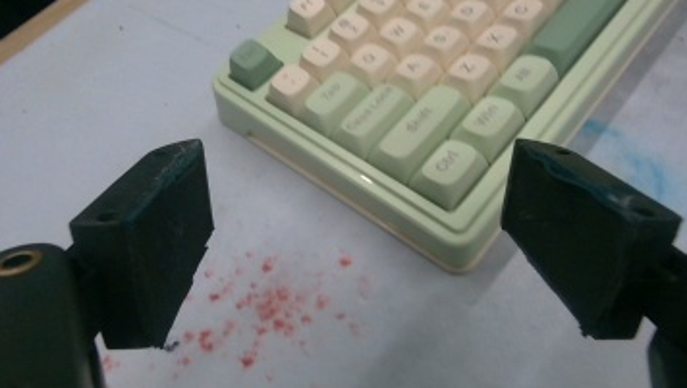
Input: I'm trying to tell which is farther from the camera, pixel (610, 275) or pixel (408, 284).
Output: Pixel (408, 284)
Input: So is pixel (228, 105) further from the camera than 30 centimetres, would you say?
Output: No
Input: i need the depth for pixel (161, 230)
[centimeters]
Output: ~8.1 centimetres
